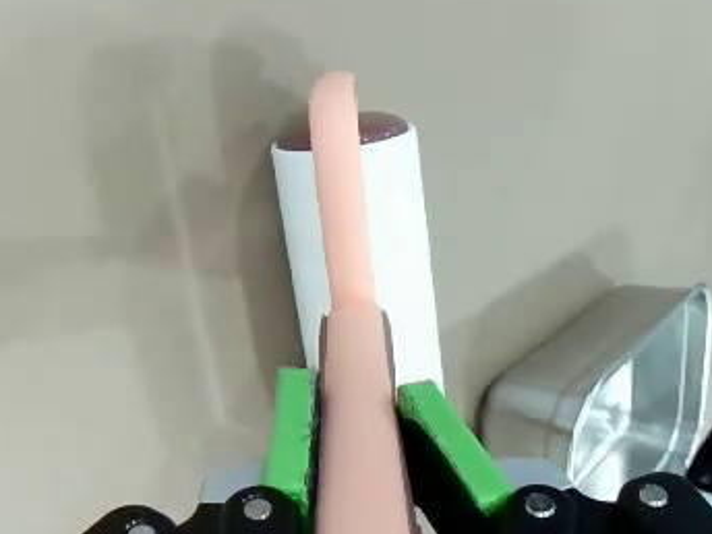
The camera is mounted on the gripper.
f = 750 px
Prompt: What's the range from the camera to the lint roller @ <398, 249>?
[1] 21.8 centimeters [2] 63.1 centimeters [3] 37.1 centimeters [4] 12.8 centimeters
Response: 1

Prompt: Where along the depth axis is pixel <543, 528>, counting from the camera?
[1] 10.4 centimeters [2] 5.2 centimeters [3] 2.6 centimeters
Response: 1

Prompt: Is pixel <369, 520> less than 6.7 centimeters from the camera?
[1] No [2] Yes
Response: 1

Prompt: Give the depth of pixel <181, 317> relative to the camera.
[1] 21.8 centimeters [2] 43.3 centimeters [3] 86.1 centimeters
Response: 1

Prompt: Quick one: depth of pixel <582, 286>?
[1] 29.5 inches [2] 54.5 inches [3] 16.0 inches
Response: 3

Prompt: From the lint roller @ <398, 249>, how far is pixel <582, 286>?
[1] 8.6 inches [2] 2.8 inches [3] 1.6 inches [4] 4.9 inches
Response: 1

